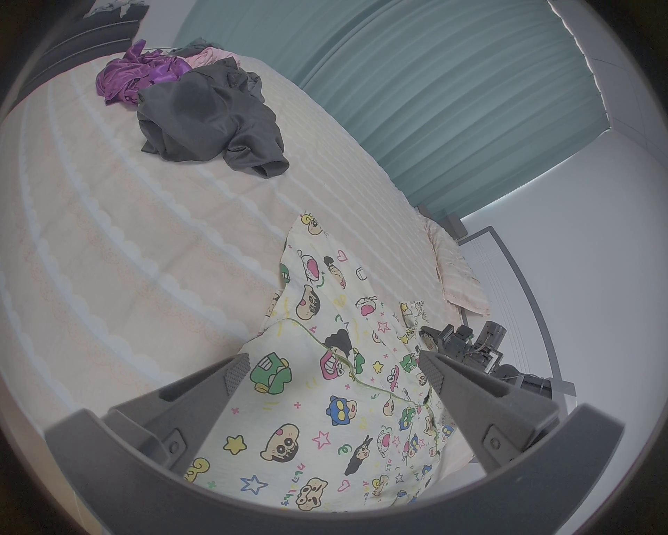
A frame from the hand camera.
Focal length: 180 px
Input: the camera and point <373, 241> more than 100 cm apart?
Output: No.
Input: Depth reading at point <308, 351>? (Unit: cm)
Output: 19.2 cm from the camera.
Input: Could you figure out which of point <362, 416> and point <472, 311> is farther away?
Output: point <472, 311>
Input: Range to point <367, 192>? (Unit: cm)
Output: Estimated at 63.6 cm.
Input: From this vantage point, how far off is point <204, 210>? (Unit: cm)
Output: Somewhere near 19.6 cm.
